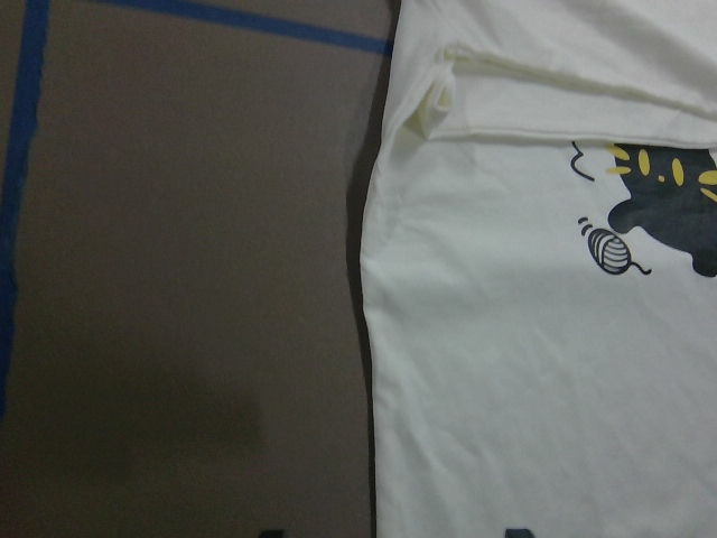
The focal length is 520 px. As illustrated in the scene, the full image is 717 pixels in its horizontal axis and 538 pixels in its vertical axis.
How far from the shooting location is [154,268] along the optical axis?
220 millimetres

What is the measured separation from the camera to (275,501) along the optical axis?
8.52 inches

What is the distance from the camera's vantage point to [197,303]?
0.22 meters

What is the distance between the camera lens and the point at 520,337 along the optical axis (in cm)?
27.6

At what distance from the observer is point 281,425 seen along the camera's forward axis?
0.22 metres

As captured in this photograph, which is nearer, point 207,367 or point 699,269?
point 207,367

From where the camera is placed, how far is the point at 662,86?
1.193ft

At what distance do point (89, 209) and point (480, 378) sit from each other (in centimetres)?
19.6

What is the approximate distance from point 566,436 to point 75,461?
0.23 metres

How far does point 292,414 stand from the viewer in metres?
0.23

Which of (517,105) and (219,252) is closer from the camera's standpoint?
(219,252)

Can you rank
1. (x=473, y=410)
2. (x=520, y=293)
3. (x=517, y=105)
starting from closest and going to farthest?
(x=473, y=410), (x=520, y=293), (x=517, y=105)

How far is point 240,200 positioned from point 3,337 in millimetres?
108

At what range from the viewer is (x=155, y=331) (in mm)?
215

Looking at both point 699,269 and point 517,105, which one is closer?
point 517,105

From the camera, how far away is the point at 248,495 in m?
0.21

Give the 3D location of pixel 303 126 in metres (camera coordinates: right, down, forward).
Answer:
(-0.028, -0.073, 0.260)

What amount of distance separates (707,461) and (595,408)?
0.09 m

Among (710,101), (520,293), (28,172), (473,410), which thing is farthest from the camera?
(710,101)

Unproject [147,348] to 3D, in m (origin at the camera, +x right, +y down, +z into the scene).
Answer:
(-0.086, 0.031, 0.213)

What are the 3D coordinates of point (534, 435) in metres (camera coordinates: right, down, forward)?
(0.090, 0.084, 0.267)

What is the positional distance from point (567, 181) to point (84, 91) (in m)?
0.26
